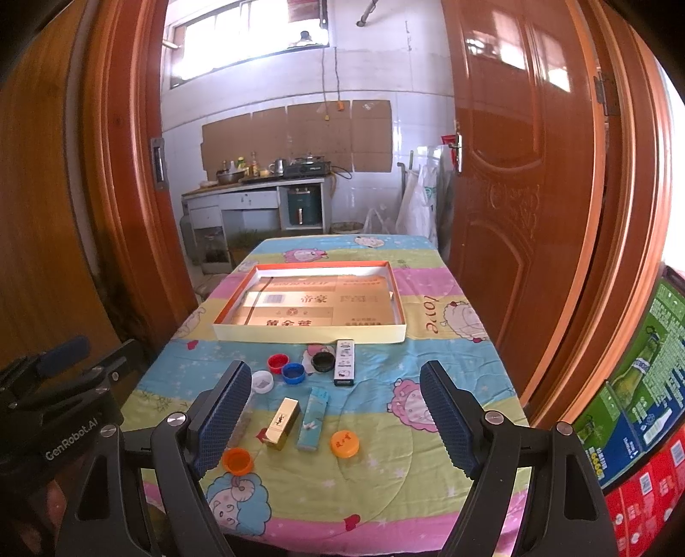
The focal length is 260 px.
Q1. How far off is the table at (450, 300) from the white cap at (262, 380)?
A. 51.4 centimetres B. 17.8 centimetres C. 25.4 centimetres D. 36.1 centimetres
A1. D. 36.1 centimetres

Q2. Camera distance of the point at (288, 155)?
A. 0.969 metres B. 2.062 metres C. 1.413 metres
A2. B. 2.062 metres

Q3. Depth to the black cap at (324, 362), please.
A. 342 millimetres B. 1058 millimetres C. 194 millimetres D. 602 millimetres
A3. A. 342 millimetres

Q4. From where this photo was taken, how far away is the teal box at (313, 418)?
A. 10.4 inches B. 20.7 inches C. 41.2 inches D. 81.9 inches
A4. A. 10.4 inches

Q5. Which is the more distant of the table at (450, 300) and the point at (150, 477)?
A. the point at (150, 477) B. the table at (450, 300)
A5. B. the table at (450, 300)

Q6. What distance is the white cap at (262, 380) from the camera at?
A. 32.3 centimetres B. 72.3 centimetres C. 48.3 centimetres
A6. A. 32.3 centimetres

